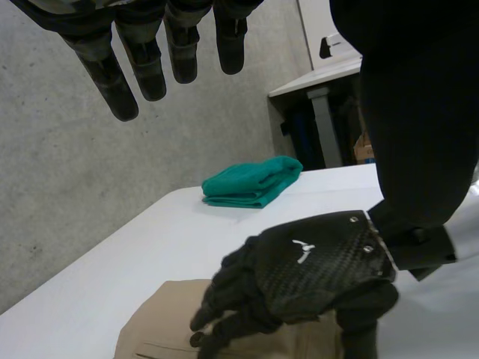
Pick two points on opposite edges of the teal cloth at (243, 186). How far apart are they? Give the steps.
Physical size: about 23.5 cm
Endpoints: (204, 194), (298, 176)
Apparent size = sqrt((298 - 204)^2 + (194 - 176)^2) = 96 px
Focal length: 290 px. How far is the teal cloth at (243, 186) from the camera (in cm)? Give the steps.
Depth = focal length * physical size / apparent size = 290 * 23.5 / 96 = 71.0 cm
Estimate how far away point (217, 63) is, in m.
1.312
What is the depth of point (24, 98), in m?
0.640
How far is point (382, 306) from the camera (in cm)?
19.4
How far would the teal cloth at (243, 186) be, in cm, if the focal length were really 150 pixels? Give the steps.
Depth = focal length * physical size / apparent size = 150 * 23.5 / 96 = 36.7 cm
